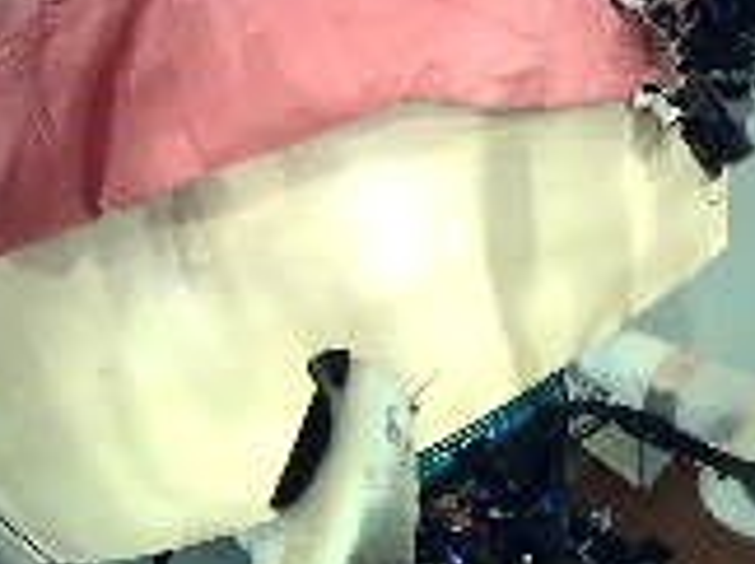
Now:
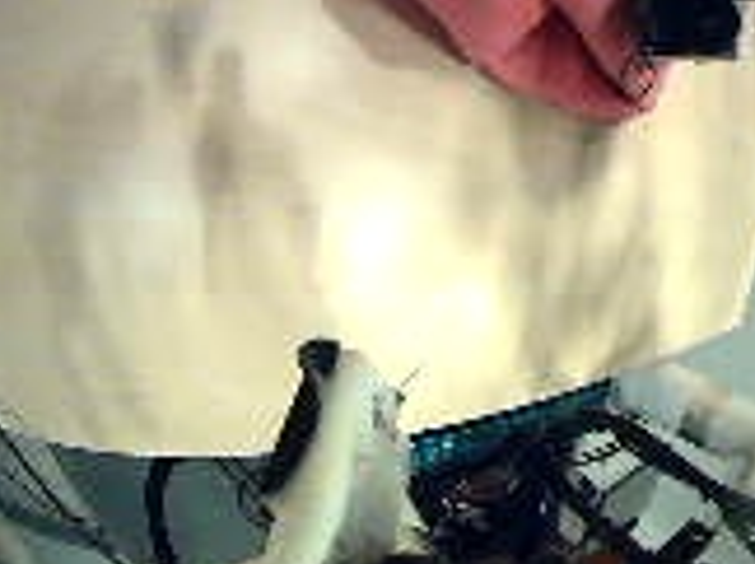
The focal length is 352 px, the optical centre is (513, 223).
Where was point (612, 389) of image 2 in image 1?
[581, 371]
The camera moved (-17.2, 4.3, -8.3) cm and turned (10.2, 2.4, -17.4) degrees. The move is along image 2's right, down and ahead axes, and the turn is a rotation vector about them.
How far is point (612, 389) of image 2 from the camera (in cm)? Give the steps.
Same point in image 1: (581, 371)
Lens distortion: too large to triangulate
Depth by eye ≈ 51.7 cm
